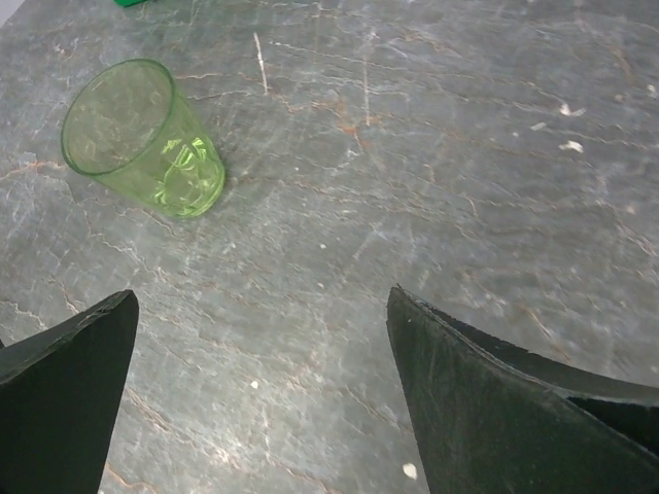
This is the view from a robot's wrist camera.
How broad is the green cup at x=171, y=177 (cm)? I'd estimate 7.2 cm.
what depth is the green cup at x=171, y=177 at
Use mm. About 279 mm from the camera.
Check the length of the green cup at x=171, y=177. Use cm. Looks like 10.7 cm.
